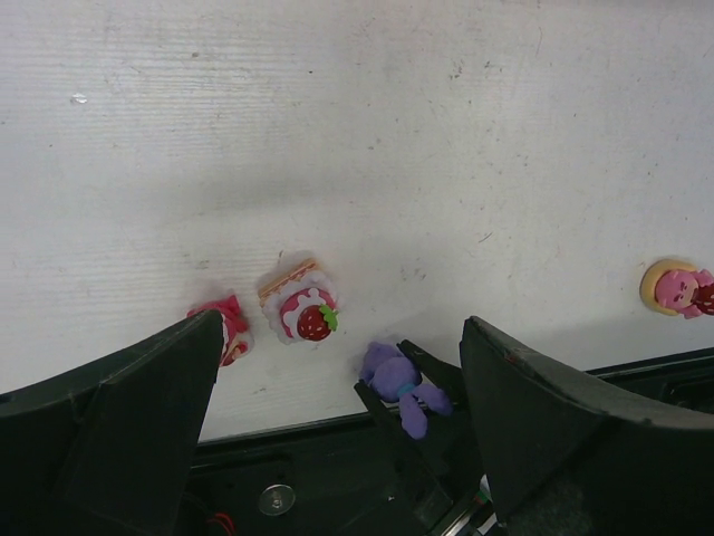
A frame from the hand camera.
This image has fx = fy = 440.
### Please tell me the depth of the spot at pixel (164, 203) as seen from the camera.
about 0.278 m

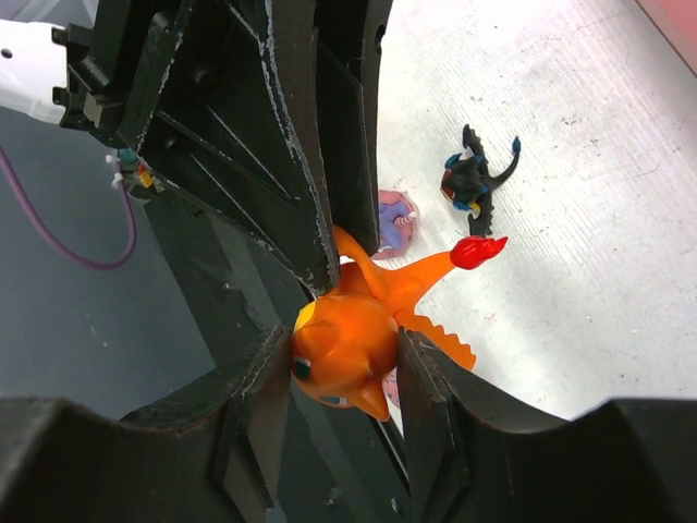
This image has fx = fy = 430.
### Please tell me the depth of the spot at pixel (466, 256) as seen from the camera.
about 0.164 m

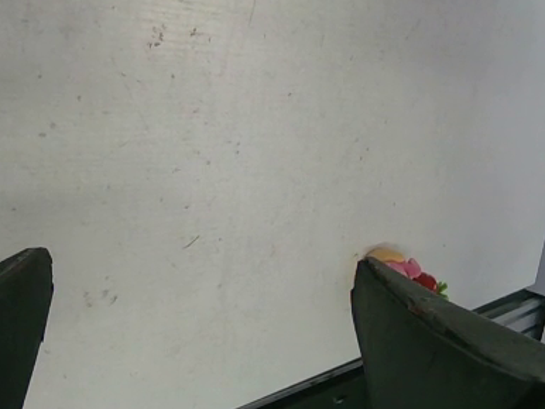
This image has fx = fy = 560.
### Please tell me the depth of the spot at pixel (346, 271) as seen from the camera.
about 0.481 m

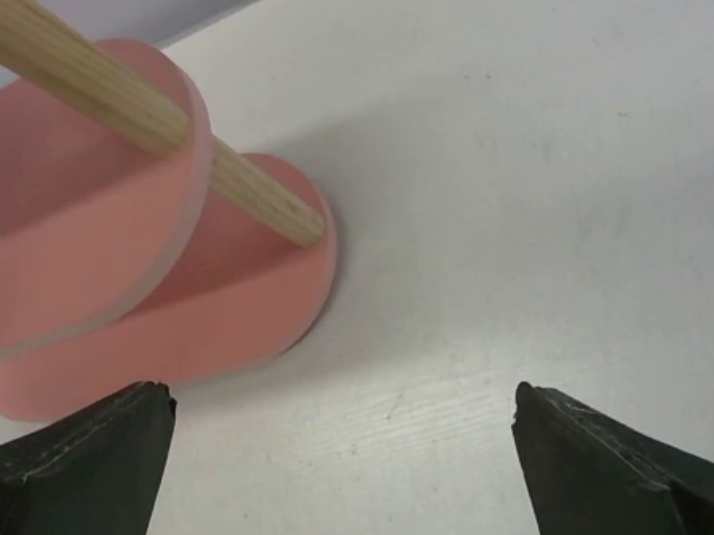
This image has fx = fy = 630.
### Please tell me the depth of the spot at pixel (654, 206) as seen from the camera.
about 0.418 m

